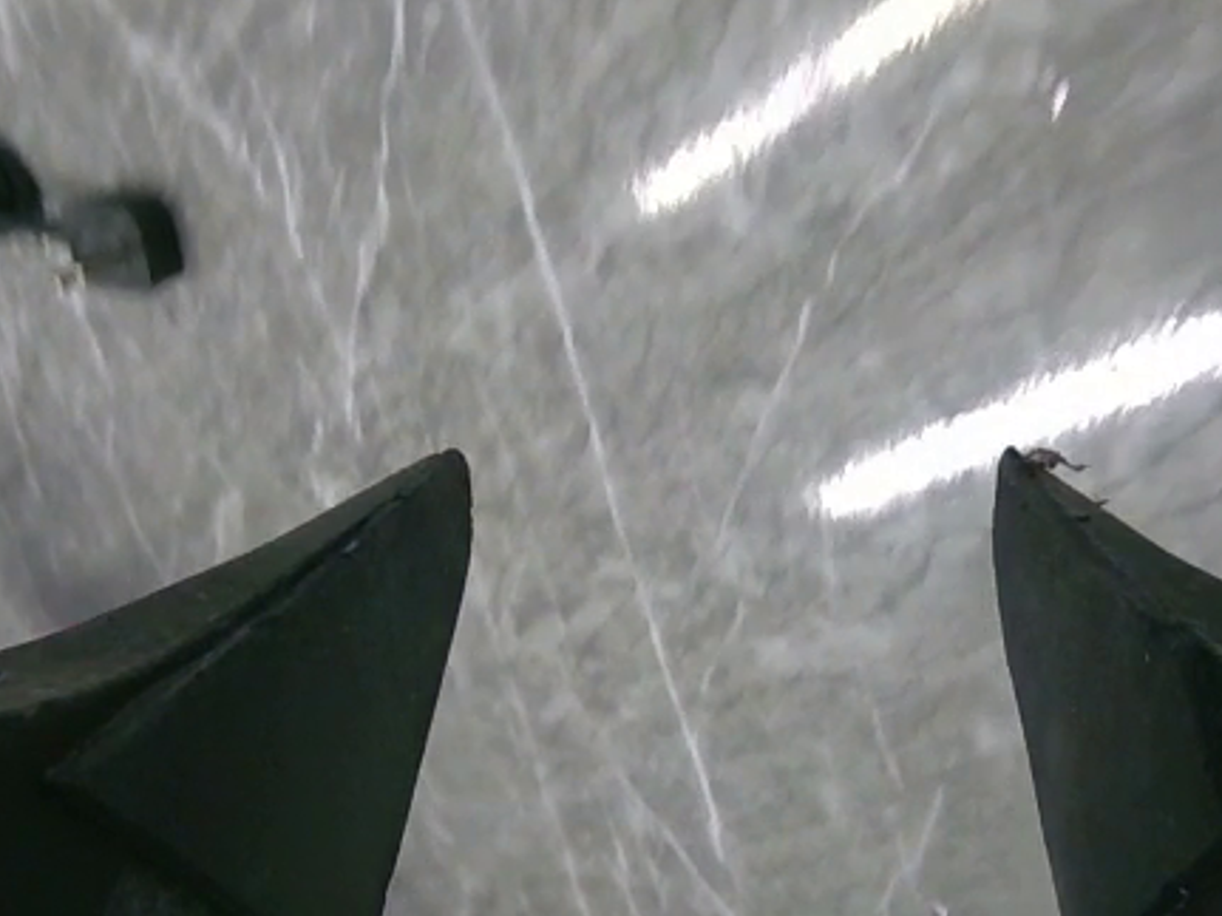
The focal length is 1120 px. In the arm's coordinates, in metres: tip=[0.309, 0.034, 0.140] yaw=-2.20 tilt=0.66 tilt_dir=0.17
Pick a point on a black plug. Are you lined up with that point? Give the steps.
Black plug: at (123, 236)
Spot straight below the gripper: (1027, 210)
Gap right in the image ≈ -0.319 m
Gap up in the image ≈ -0.053 m
Image right, in the arm's axes = (cos(yaw), sin(yaw)) = (cos(-2.20), sin(-2.20)) = (-0.589, -0.808)
Image up, in the arm's axes = (-sin(yaw), cos(yaw)) = (0.808, -0.589)
Move = gap right × image right + gap up × image up = -0.319 × (-0.589, -0.808) + (-0.053) × (0.808, -0.589) = (0.145, 0.289) m
Target = tip + move = (0.309, 0.034) + (0.145, 0.289) = (0.454, 0.323) m
Length of the move = √(0.145² + 0.289²) = 0.323 m
Lined up (within 0.02 m)? 0.323 ≥ 0.02, so no
